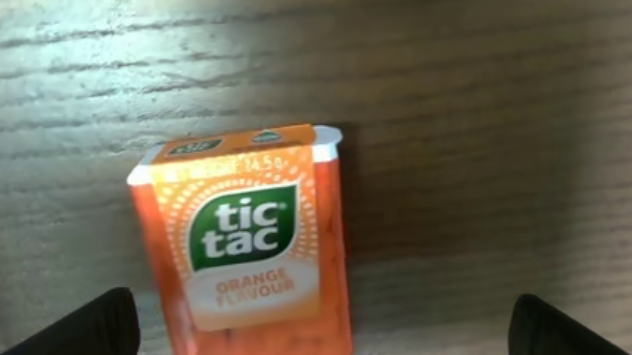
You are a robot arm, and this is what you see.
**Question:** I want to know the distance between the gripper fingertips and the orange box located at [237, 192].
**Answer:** about 3 cm

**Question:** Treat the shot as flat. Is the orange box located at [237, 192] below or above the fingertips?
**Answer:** above

